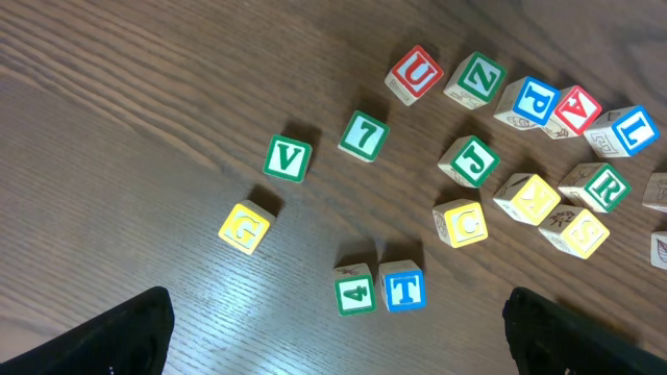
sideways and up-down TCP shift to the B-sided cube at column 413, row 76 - 5.9 cm to the right, then 3.5 cm up
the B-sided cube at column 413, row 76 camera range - 25.5 cm
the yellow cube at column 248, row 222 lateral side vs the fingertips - left
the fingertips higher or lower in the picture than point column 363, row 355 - higher
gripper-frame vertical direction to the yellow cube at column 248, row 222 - down
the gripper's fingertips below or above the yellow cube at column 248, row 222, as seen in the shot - below
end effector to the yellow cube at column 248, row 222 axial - 14.8 cm
